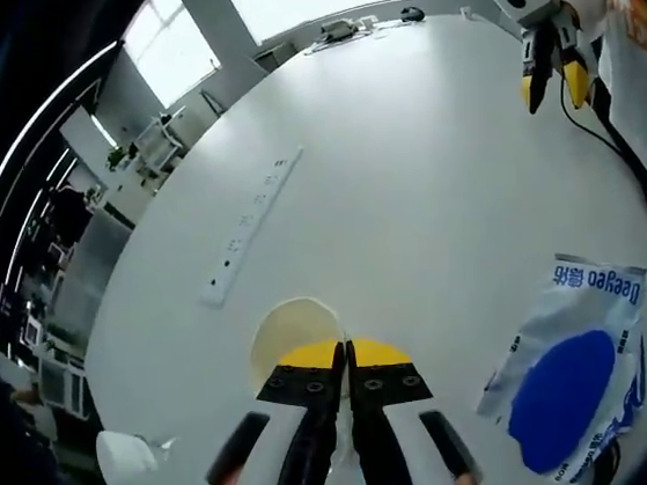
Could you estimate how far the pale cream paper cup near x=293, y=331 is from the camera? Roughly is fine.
5 in
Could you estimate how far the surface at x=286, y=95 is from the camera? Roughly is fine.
25 in
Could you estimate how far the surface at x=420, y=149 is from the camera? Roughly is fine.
11 in
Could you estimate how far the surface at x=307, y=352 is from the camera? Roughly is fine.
4 in
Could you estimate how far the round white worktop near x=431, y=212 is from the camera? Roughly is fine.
9 in
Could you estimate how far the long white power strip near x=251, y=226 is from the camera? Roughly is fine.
13 in
